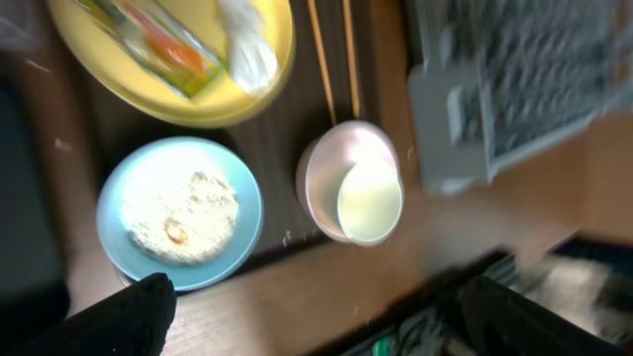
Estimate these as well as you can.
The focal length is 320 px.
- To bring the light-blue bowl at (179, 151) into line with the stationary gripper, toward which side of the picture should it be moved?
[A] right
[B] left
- [A] right
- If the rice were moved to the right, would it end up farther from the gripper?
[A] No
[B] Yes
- [A] No
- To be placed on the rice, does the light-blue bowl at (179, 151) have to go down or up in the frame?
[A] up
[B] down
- [B] down
